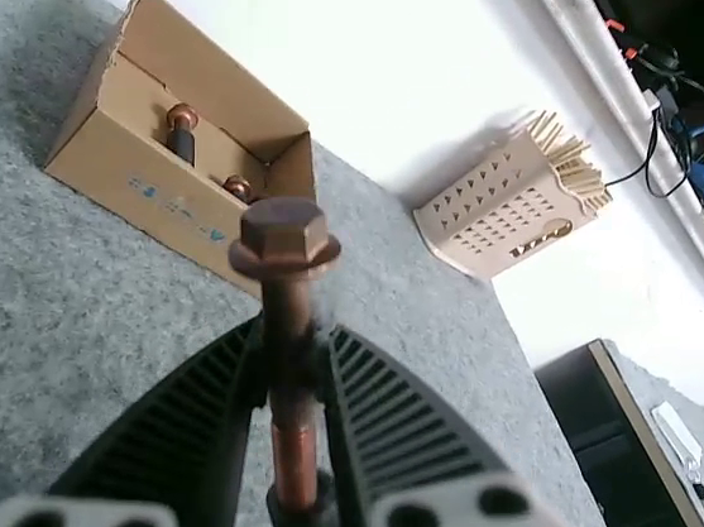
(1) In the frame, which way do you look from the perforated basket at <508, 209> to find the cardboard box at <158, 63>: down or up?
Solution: up
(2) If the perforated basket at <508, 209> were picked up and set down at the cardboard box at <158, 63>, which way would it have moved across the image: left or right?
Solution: left
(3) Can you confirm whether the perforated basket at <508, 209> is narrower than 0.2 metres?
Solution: yes
